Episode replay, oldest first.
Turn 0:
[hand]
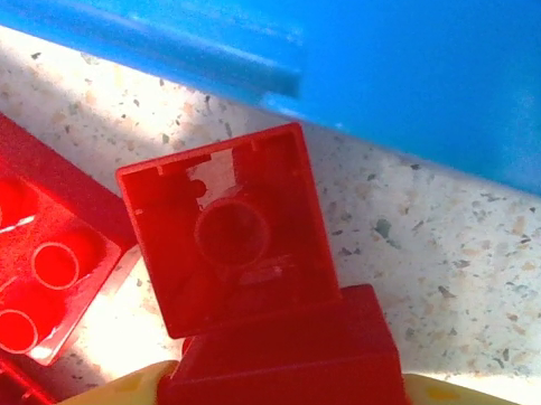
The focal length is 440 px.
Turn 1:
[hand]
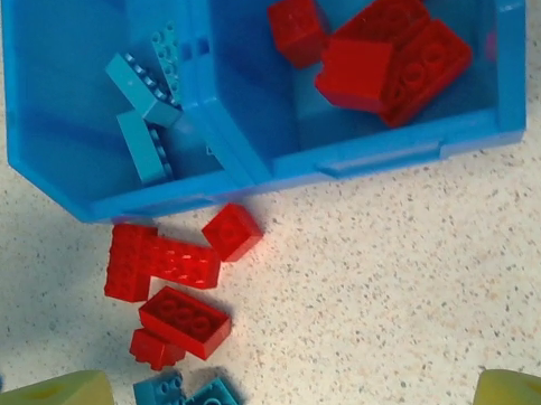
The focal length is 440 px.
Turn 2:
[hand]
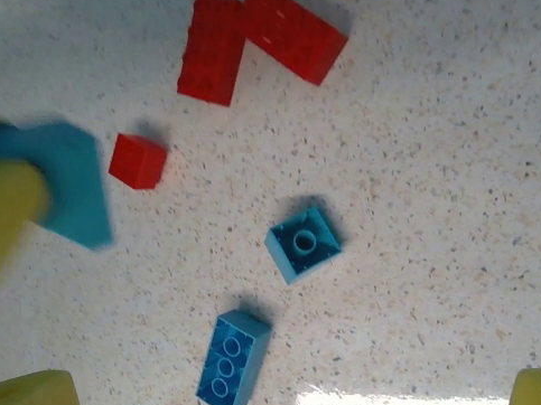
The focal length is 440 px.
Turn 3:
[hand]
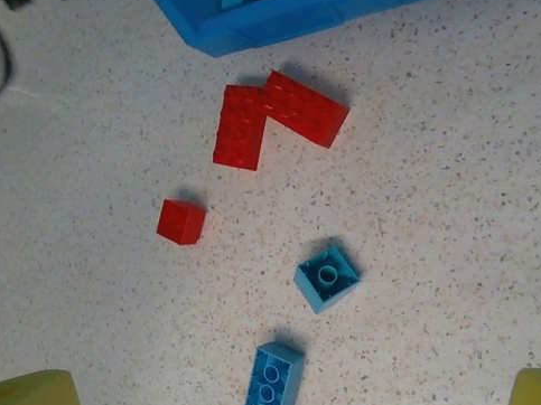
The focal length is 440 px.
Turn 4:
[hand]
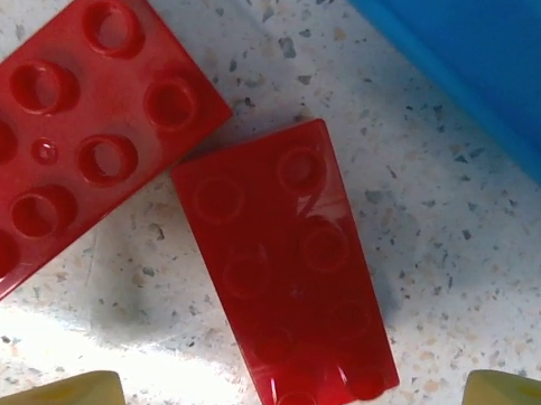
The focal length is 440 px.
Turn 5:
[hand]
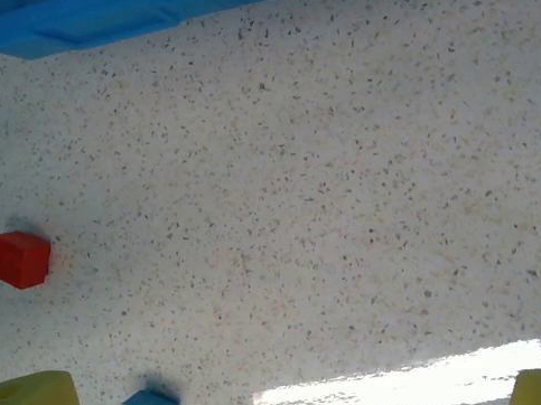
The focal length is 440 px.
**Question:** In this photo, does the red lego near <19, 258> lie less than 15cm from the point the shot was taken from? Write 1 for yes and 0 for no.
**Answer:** 0

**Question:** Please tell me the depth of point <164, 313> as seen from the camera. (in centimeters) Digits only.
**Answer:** 29

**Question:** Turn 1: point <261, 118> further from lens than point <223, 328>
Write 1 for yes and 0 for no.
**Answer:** 0

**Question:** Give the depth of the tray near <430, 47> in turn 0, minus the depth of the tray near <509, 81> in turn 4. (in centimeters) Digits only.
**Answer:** -3

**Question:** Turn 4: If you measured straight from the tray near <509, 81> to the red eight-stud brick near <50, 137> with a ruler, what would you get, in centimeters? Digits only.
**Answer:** 8

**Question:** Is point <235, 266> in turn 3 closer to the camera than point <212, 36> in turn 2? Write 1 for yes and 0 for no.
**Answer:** 0

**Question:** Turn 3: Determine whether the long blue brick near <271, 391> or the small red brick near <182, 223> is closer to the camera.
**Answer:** long blue brick

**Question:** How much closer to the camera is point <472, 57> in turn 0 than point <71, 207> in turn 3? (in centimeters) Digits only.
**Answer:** 46

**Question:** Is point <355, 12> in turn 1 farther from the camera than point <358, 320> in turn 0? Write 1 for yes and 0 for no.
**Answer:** 1

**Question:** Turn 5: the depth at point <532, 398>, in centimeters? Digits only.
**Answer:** 8

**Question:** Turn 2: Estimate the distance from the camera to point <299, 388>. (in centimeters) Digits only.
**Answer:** 28

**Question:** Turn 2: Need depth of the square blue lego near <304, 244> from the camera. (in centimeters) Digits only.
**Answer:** 26

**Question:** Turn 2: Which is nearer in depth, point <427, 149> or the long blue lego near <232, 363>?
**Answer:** point <427, 149>

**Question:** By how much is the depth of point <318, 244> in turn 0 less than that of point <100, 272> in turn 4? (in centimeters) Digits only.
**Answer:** 3

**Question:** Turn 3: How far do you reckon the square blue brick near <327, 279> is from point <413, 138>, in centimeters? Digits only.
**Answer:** 11

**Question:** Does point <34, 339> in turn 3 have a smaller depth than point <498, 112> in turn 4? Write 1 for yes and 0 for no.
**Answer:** 0

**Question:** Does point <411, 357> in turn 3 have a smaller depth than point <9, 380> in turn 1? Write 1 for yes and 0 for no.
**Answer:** 1

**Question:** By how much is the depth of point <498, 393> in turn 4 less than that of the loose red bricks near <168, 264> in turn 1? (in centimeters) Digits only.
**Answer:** 27

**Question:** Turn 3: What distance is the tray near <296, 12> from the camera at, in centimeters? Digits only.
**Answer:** 29

